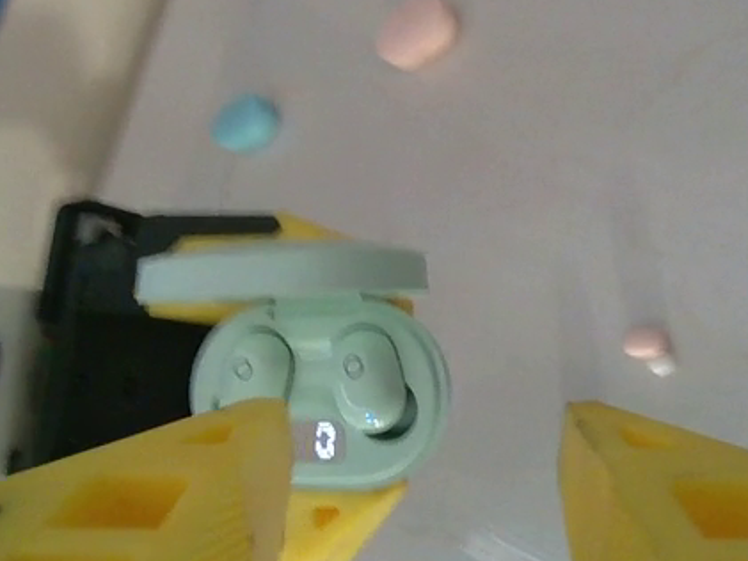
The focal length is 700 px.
Imagine someone sliding the loose pink earbud over to the blue case at (246, 121). Right or left, in the image?
left
The loose pink earbud is the target. Which way does the pink case at (420, 31) have to move in the image to reach it, right or left?
right
Camera-relative depth: does the loose pink earbud move closer or farther to get to the blue case at (246, 121)?
farther
